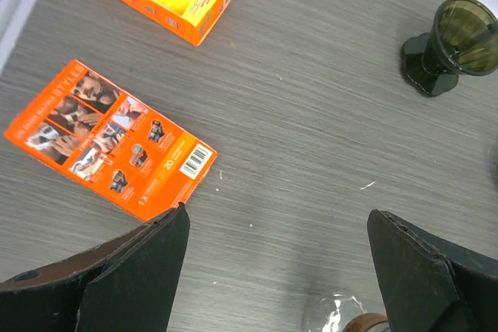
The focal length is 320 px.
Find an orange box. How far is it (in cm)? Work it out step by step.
Location: (85, 128)
Edges: (37, 97), (190, 194)
Size in the image = √((190 - 37)² + (194 - 97)²) = 181 px
Actual size ≈ 17.8 cm
Distance = focal length · actual size / size in the image = 320 · 17.8 / 181 = 31.5 cm
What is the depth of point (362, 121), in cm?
42.6
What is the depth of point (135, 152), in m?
0.324
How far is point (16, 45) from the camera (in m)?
0.334
